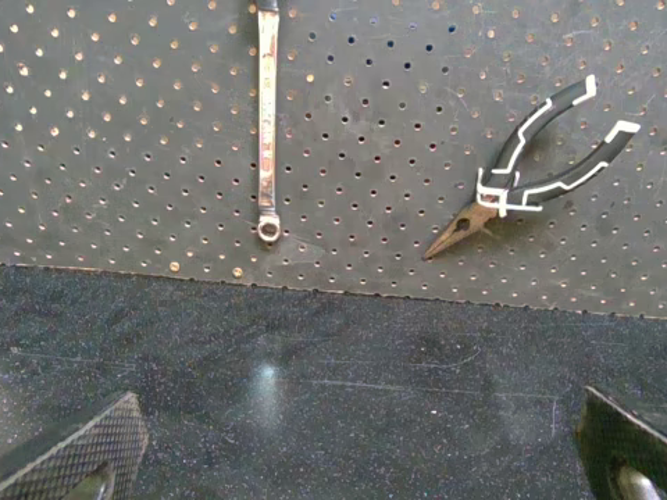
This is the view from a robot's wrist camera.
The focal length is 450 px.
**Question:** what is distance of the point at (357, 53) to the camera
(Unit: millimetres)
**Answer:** 296 millimetres

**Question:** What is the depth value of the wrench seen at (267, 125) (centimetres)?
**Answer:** 31.6 centimetres

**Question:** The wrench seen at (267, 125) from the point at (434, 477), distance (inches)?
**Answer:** 9.6 inches

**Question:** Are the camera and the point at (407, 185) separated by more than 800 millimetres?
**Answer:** no

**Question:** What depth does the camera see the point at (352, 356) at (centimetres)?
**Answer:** 31.8 centimetres

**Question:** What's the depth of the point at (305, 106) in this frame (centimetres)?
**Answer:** 31.4 centimetres

